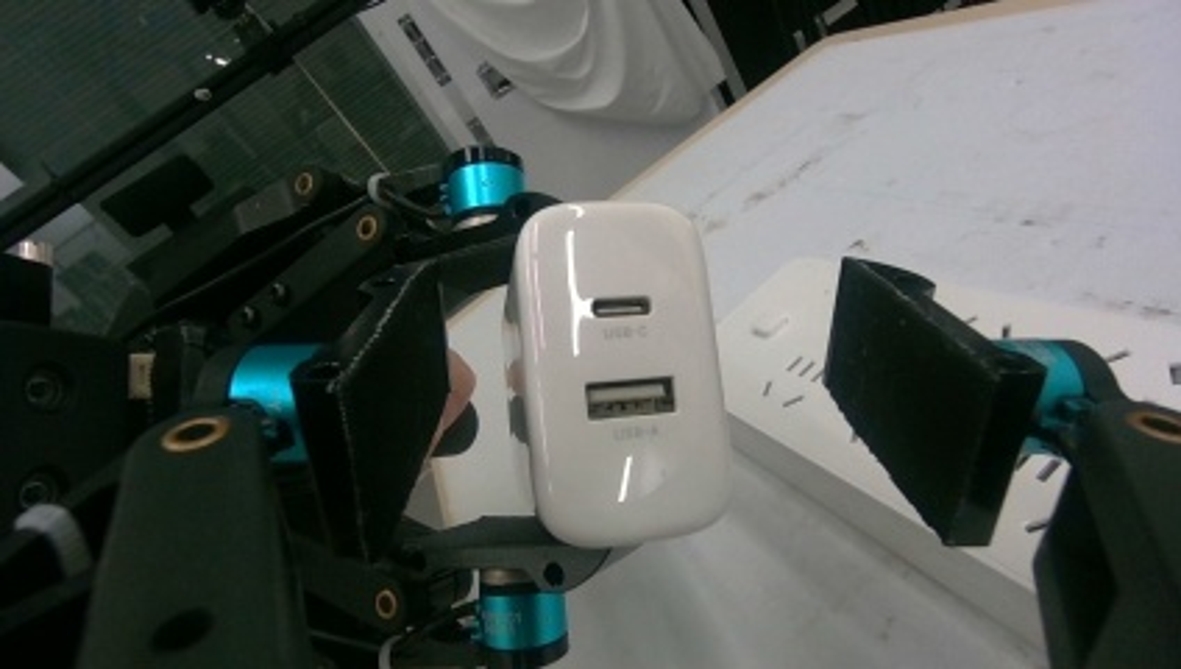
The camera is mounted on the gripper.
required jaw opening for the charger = 2.8 centimetres
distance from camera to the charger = 8.4 centimetres
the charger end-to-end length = 4.8 centimetres
